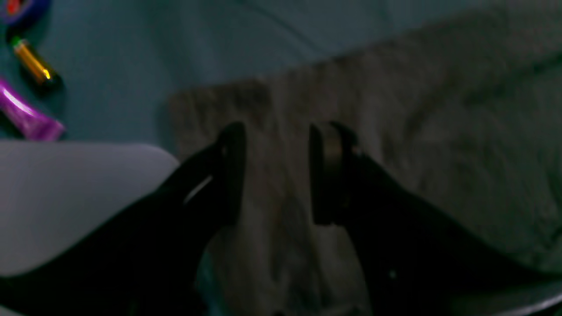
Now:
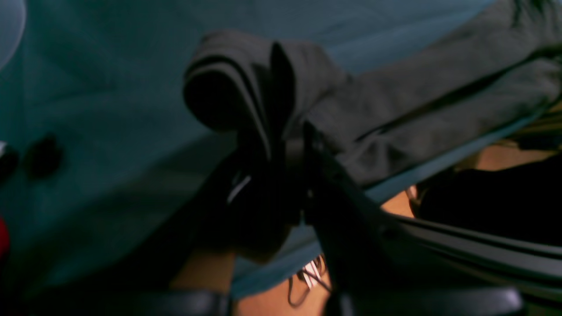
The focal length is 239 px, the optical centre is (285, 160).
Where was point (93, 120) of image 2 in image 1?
[235, 271]
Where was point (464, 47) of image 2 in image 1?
out of view
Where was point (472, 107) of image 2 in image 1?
out of view
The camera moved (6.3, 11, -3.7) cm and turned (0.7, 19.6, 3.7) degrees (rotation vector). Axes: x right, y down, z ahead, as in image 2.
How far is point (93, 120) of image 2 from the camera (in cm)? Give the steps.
In image 1: (235, 271)
Lens distortion: small
With the camera's turn undone = (235, 271) rotated by (-0.7, -19.6, -3.7) degrees = (148, 297)
Parallax in y = 297 − 120 = 177 px
Pixels from centre = 297 − 160 = 137 px
Depth = (focal length × move down − pixels from centre × move ahead) / parallax = (239 × 11 − 137 × (-3.7)) / 177 = (2629 − (-506.9)) / 177 = 3135.9 / 177 = 17.7 cm
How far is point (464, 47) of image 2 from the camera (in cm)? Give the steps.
In image 1: out of view, so can't triangulate
Depth ≈ 28.8 cm
